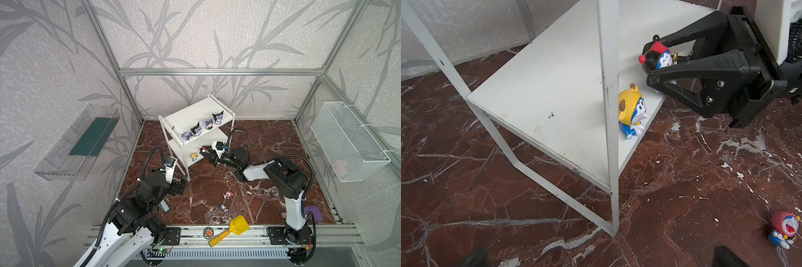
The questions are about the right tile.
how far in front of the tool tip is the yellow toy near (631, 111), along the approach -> 114 mm
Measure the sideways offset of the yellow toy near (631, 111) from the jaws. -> 28 mm right
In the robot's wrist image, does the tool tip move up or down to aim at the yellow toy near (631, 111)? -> up
